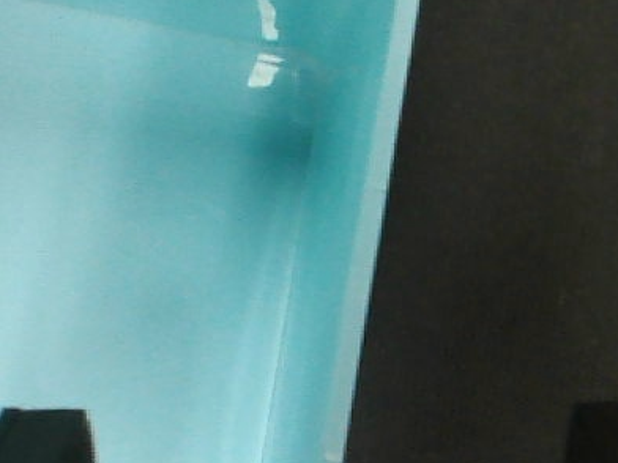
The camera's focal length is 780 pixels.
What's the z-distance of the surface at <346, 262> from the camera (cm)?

roughly 14.6cm

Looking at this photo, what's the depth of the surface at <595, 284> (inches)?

roughly 9.3in

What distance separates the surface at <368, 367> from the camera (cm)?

roughly 23.1cm

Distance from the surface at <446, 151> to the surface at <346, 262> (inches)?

roughly 4.1in

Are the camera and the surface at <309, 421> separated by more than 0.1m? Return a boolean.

true

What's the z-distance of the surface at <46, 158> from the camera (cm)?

roughly 23.2cm

